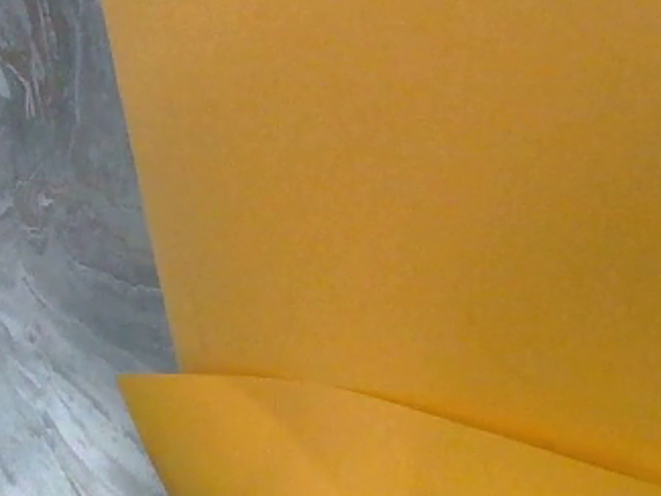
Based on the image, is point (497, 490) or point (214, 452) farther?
point (214, 452)

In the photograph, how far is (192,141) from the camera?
0.394 ft

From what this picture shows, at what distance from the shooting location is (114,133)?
145 mm

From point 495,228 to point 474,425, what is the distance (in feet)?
0.072

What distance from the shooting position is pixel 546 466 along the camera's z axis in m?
0.074

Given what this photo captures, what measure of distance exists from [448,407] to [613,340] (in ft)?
0.079

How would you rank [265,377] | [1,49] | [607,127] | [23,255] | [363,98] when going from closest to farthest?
[607,127], [363,98], [265,377], [1,49], [23,255]

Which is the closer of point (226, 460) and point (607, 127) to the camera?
point (607, 127)

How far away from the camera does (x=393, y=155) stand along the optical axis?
83mm

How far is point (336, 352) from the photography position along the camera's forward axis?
10.0 cm

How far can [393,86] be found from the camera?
0.081 m

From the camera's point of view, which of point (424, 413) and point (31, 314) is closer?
point (424, 413)

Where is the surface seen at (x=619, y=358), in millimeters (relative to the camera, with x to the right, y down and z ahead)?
(24, 9, 65)

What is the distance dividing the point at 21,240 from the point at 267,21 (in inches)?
5.45

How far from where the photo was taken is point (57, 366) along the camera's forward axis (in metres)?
0.212

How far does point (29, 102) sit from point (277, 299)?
10.1 centimetres

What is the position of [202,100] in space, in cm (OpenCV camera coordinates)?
(-1.8, -2.1, 11.5)

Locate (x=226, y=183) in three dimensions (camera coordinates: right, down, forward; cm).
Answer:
(-1.4, -0.9, 11.4)

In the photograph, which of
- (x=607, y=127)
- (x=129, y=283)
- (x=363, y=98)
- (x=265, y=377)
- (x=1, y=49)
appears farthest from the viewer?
(x=1, y=49)

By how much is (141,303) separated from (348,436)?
66mm

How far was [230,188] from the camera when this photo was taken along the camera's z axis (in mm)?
113

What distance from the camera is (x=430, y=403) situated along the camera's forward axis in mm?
87
